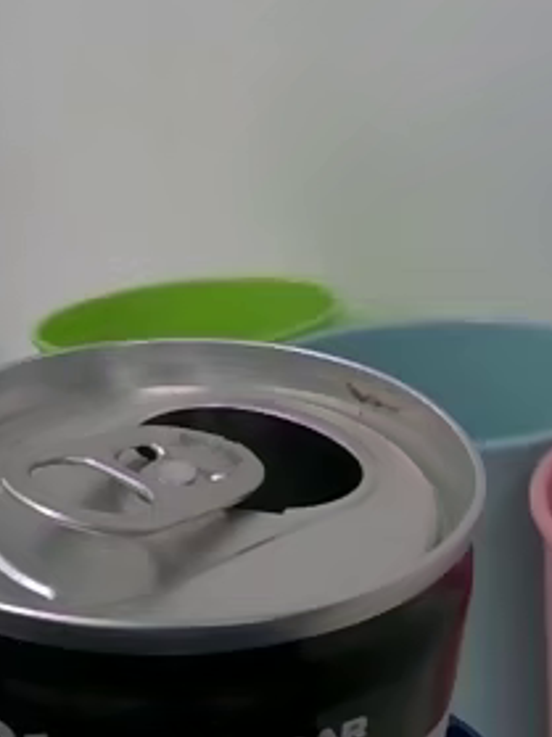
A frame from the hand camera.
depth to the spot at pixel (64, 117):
80.8 cm
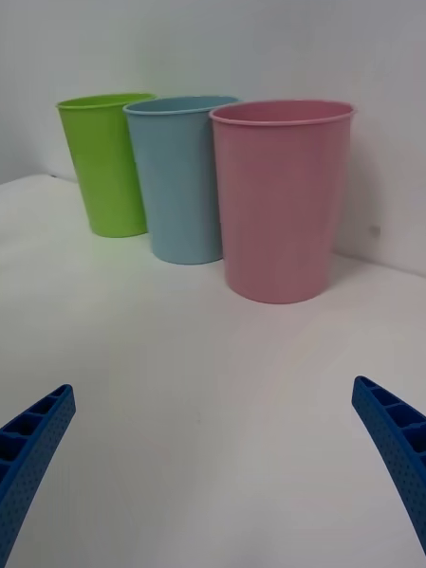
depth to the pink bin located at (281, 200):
40.8 cm
